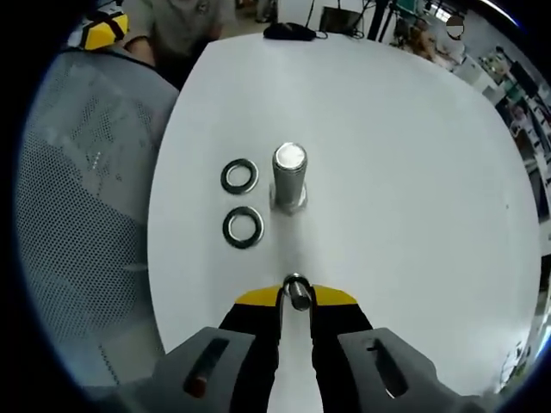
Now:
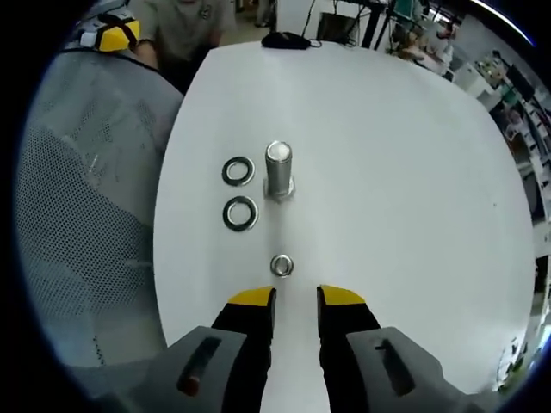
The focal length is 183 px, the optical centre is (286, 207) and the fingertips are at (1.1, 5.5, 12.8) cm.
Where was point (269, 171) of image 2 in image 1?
[276, 178]
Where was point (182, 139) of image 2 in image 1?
[176, 141]
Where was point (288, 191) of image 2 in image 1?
[300, 201]
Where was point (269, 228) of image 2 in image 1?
[278, 245]
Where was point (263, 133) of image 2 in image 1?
[267, 132]
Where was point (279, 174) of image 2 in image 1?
[290, 184]
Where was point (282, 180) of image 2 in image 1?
[294, 190]
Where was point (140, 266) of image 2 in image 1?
[139, 270]
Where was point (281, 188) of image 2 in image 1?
[292, 199]
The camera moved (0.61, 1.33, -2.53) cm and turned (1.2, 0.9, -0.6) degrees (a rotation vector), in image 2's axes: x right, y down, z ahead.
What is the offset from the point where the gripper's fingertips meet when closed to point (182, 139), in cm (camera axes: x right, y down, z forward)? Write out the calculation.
Same point in image 1: (176, 141)
Lens distortion: too large to triangulate
Depth by eye ≈ 20.9 cm
Right of the camera ≈ -14.3 cm
Down from the camera ≈ -9.3 cm
From the fingertips = (right, down, depth) - fingertips = (-14.3, -9.3, 20.9) - (1.1, 5.5, 12.8) = (-15.4, -14.8, 8.1) cm
Between the fingers? no
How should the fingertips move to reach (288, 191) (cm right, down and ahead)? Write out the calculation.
Same point in image 1: (300, 201)
Lens distortion: small
Corrected for the turn = (300, 201) rotated by (-1.2, -0.9, 0.6) degrees = (297, 205)
Shift in y = 205 - 191 = 14 px
Pixels from centre = 205 - 207 = -2 px
Depth = (focal length × move down - pixels from centre × move ahead) / shift = (183 × 1.33 - (-2) × (-2.53)) / 14 = (243.39 - 5.06) / 14 = 238.33 / 14 = 17.0 cm
Right of the camera = (x - centre x) × depth / focal length = (288 - 286) × 17.0 / 183 = 0.2 cm
Down from the camera = (y - centre y) × depth / focal length = (191 - 207) × 17.0 / 183 = -1.5 cm
From the fingertips = (right, down, depth) - fingertips = (0.2, -1.5, 17.0) - (1.1, 5.5, 12.8) = (-0.9, -7.0, 4.2) cm
Between the fingers? no
